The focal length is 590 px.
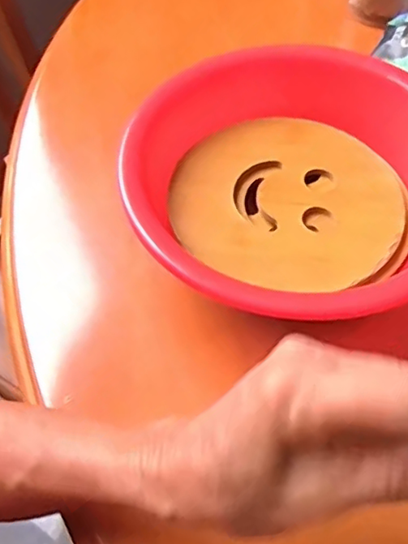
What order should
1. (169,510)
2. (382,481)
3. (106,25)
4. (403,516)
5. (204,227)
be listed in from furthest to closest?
1. (106,25)
2. (204,227)
3. (403,516)
4. (169,510)
5. (382,481)

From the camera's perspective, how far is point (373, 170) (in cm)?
42.2

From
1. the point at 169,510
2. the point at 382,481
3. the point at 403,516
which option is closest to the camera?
the point at 382,481

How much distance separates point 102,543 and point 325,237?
0.23 m

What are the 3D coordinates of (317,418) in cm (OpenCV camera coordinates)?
(3.9, 4.9, 20.9)

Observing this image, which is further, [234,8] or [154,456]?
[234,8]

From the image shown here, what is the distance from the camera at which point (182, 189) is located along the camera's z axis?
418 mm

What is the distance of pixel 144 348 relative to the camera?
1.346 ft

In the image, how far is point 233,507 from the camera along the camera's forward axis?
232 mm

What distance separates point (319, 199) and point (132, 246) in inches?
5.50

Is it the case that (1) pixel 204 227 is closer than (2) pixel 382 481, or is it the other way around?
(2) pixel 382 481

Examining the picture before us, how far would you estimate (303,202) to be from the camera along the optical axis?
0.42m

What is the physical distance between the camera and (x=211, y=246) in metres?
0.39

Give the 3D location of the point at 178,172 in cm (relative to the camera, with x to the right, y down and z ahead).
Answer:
(-1.8, -7.4, 42.8)

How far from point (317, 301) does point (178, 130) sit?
185 mm

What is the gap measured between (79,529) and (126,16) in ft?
1.57

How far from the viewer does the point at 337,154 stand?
0.44 metres

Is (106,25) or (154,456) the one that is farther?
(106,25)

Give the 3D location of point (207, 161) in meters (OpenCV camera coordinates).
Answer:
(0.002, -0.083, 0.435)

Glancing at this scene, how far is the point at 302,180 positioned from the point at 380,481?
0.25 m

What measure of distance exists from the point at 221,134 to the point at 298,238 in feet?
0.36

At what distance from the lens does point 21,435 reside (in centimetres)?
29.1

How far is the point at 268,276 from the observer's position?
0.38m
